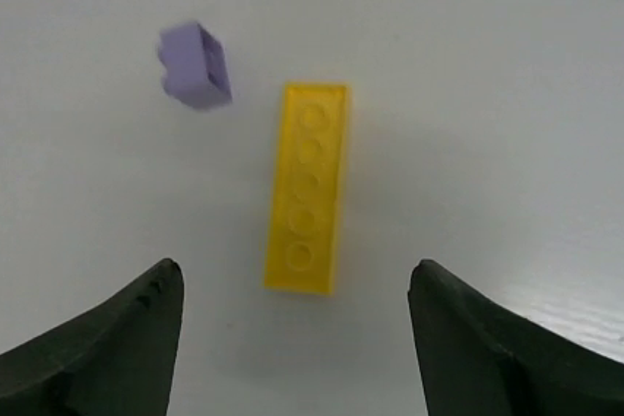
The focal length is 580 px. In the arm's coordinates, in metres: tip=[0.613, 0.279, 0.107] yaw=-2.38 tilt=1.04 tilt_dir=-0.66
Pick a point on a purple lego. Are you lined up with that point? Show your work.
Purple lego: at (190, 56)
Where the gripper would land, going straight down: (359, 281)
Gap right in the image ≈ -0.070 m
Gap up in the image ≈ 0.101 m
Image right, in the arm's axes = (cos(yaw), sin(yaw)) = (cos(-2.38), sin(-2.38)) = (-0.724, -0.690)
Image up, in the arm's axes = (-sin(yaw), cos(yaw)) = (0.690, -0.724)
Move = gap right × image right + gap up × image up = -0.070 × (-0.724, -0.690) + 0.101 × (0.690, -0.724) = (0.120, -0.025) m
New position = tip + move = (0.613, 0.279) + (0.120, -0.025) = (0.733, 0.254) m
Length of the move = √(0.120² + (-0.025)²) = 0.123 m
Lined up (within 0.02 m)? 0.123 ≥ 0.02, so no
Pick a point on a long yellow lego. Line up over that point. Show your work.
Long yellow lego: at (314, 121)
Where the gripper would land, going straight down: (359, 281)
Gap right in the image ≈ -0.017 m
Gap up in the image ≈ 0.073 m
Image right, in the arm's axes = (cos(yaw), sin(yaw)) = (cos(-2.38), sin(-2.38)) = (-0.724, -0.690)
Image up, in the arm's axes = (-sin(yaw), cos(yaw)) = (0.690, -0.724)
Move = gap right × image right + gap up × image up = -0.017 × (-0.724, -0.690) + 0.073 × (0.690, -0.724) = (0.063, -0.041) m
New position = tip + move = (0.613, 0.279) + (0.063, -0.041) = (0.676, 0.238) m
Length of the move = √(0.063² + (-0.041)²) = 0.075 m
Lined up to begin with (within 0.02 m)? 0.075 ≥ 0.02, so no
